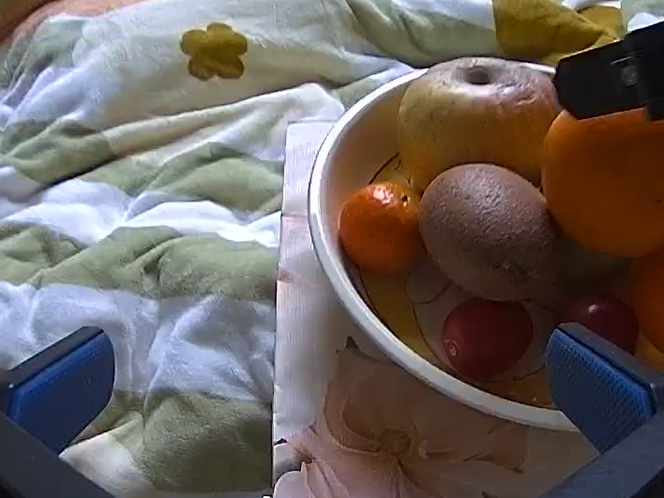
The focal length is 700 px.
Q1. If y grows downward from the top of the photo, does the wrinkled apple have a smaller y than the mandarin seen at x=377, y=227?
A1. yes

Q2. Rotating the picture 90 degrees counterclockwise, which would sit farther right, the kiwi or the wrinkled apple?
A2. the kiwi

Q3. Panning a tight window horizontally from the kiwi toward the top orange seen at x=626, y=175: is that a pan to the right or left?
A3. right

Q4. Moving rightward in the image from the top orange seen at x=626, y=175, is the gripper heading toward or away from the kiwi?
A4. away from

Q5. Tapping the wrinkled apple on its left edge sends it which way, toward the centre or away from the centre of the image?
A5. away from the centre

